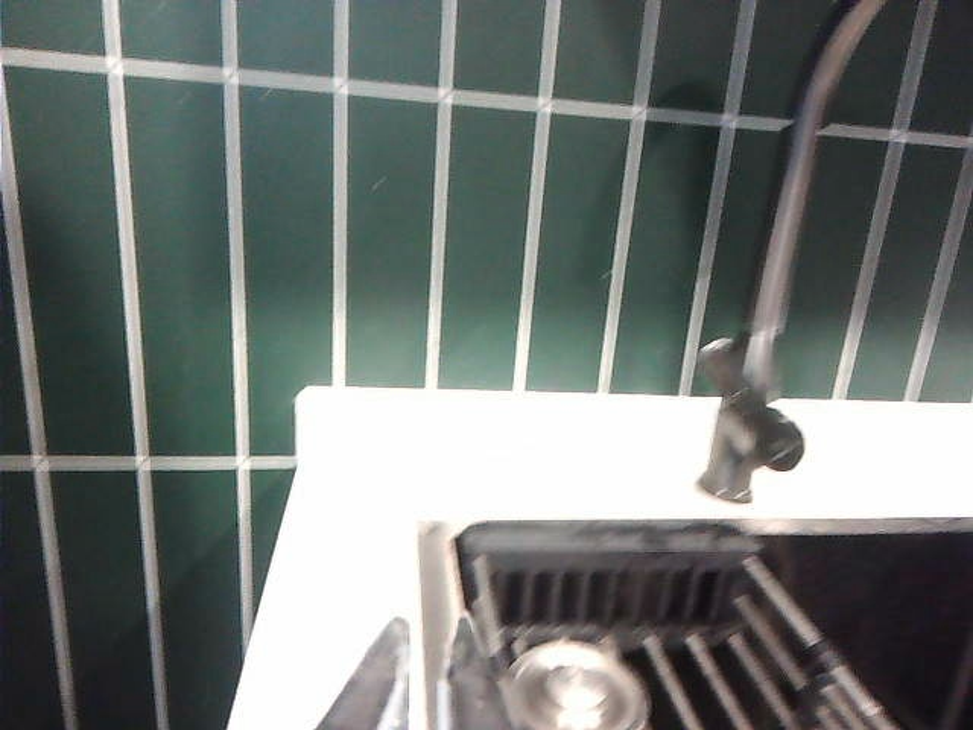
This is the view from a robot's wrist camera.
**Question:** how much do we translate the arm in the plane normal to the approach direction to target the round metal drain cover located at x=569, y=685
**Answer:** Right 50 mm, down 294 mm

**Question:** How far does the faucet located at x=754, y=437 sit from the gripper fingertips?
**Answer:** Approximately 439 mm

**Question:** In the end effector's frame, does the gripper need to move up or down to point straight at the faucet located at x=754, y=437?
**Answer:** Down

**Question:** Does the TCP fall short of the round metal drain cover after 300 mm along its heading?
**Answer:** Nope

